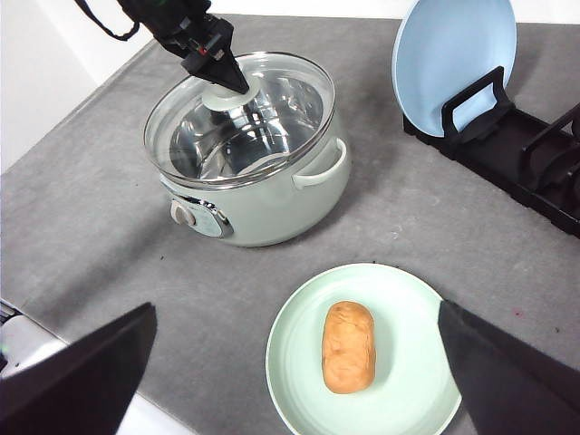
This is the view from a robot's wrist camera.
pixel of the potato: 349,344
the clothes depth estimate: not in the image
depth to the blue plate: 55 cm
the black rack z distance from camera: 54 cm
